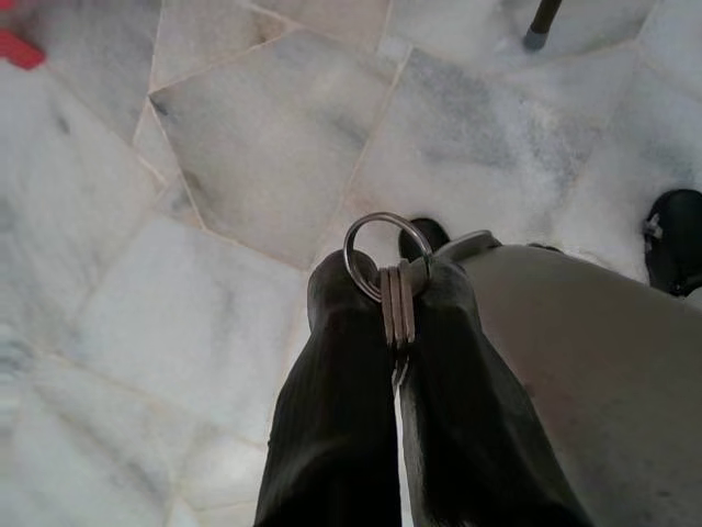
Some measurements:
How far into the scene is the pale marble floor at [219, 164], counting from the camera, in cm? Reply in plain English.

The distance from the camera to the pale marble floor at [219, 164] is 68.9 centimetres.

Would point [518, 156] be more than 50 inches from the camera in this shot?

No

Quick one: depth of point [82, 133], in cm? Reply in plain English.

The z-distance from the camera to point [82, 133] is 75.1 centimetres.

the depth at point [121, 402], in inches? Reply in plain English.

The range from the camera to point [121, 402] is 31.7 inches.

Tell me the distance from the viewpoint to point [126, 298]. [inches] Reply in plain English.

The estimated depth of point [126, 298] from the camera is 30.3 inches.

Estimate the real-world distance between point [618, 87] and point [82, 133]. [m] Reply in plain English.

Measured point to point, point [618, 87] and point [82, 133] are 0.817 metres apart.

